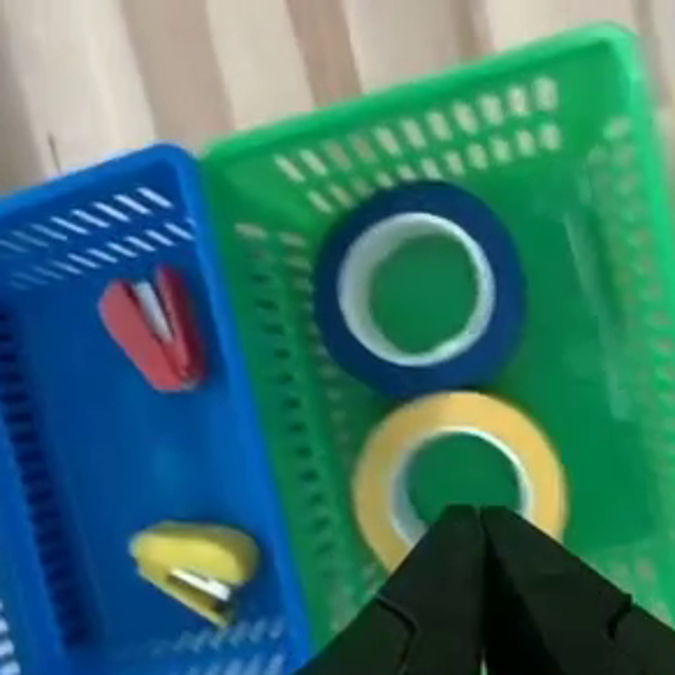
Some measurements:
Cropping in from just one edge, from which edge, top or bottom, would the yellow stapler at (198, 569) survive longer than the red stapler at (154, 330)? top
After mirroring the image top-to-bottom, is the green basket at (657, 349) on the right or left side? right
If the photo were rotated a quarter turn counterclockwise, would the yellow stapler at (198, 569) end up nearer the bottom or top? bottom
